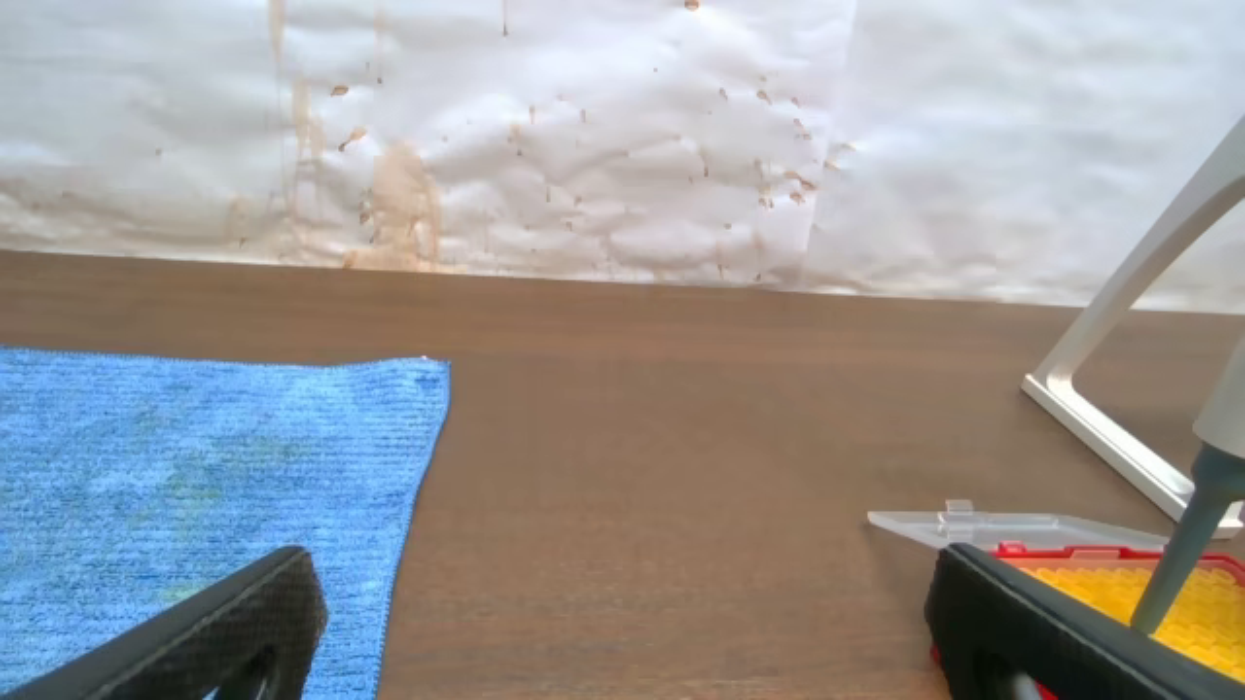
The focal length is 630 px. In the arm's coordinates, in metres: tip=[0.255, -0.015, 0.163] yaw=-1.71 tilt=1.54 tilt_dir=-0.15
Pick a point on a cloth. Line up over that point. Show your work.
Cloth: at (183, 465)
Going straight down, the gripper lands: below the image
Error right in the image ~ -0.227 m
Error up in the image ~ 0.187 m
Image right, in the arm's axes = (cos(yaw), sin(yaw)) = (cos(-1.71), sin(-1.71)) = (-0.139, -0.990)
Image up, in the arm's axes = (-sin(yaw), cos(yaw)) = (0.990, -0.139)
Move = error right * image right + error up * image up = -0.227 * (-0.139, -0.990) + 0.187 * (0.990, -0.139) = (0.217, 0.199) m
Target = tip + move = (0.255, -0.015) + (0.217, 0.199) = (0.472, 0.184) m
Length of the move = sqrt(0.217**2 + 0.199**2) = 0.294 m
Lined up before the move (within 0.02 m)? 0.294 >= 0.02, so no
